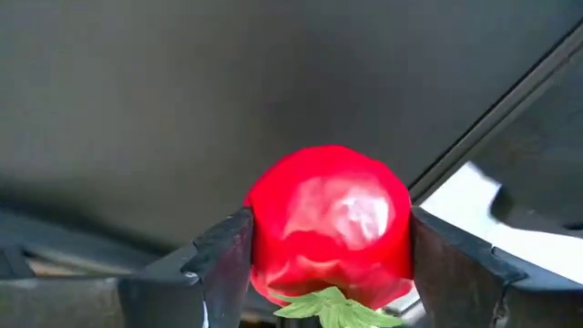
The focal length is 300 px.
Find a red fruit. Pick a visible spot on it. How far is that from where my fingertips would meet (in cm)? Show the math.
Where the fingertips would meet: pixel (321, 218), depth ≈ 11.0 cm
Red fruit: pixel (329, 200), depth ≈ 8.6 cm
Ahead = object depth - fingertip depth = 8.6 - 11.0 = -2.4 cm
Right of the fingertips ≈ 0.0 cm
Down from the fingertips ≈ -0.9 cm
Distance = √(ahead² + right² + down²) = √((-2.4)² + 0.0² + (-0.9)²) = 2.6 cm
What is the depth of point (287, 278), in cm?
8.7
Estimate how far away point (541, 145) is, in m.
0.206
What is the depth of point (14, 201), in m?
0.177
